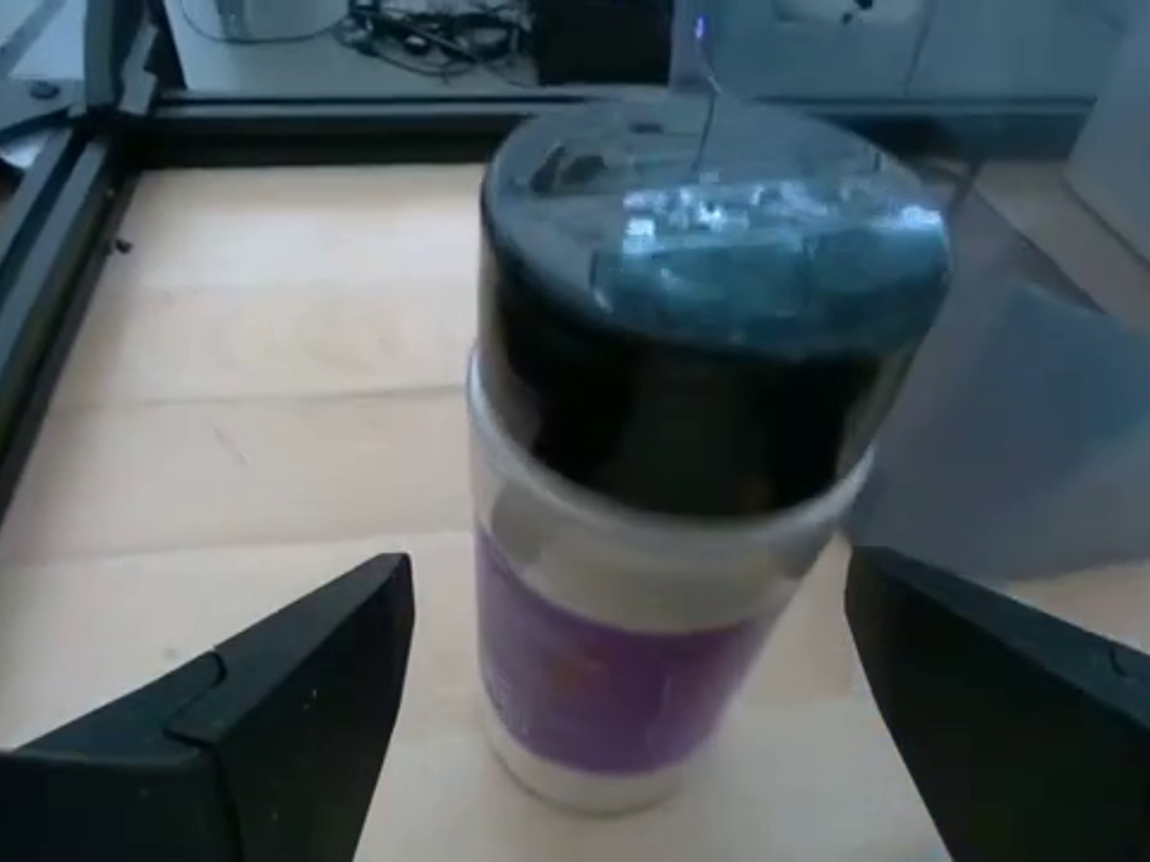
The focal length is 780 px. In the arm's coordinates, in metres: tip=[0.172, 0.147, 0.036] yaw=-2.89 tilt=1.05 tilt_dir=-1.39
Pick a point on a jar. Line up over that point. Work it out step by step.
Jar: at (679, 456)
Spot straight below the gripper: (575, 715)
Offset right in the image ≈ -0.003 m
Offset up in the image ≈ -0.012 m, after correcting for the viewing angle (in raw pixels, the point is above the landing spot)
Image right, in the arm's axes = (cos(yaw), sin(yaw)) = (cos(-2.89), sin(-2.89)) = (-0.969, -0.249)
Image up, in the arm's axes = (-sin(yaw), cos(yaw)) = (0.249, -0.969)
Move = offset right · image right + offset up · image up = -0.003 · (-0.969, -0.249) + (-0.012) · (0.249, -0.969) = (0.000, 0.012) m
Goal = tip + move = (0.172, 0.147) + (0.000, 0.012) = (0.172, 0.159) m
Distance to move = √(0.000² + 0.012²) = 0.012 m
Lined up to begin with (within 0.02 m)? 0.012 < 0.02, so yes
